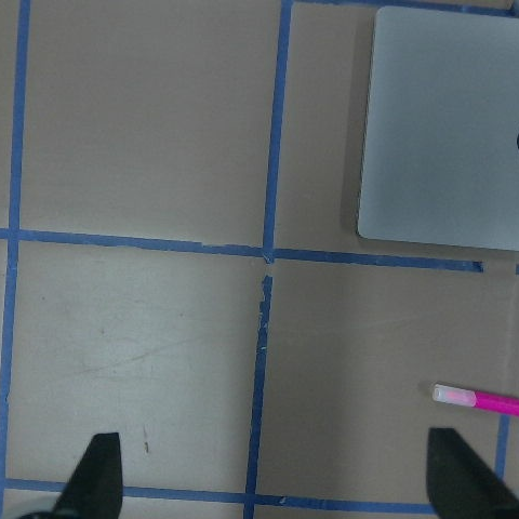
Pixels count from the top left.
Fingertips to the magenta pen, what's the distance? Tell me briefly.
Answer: Measured at the fingertips, my distance to the magenta pen is 40.9 centimeters.
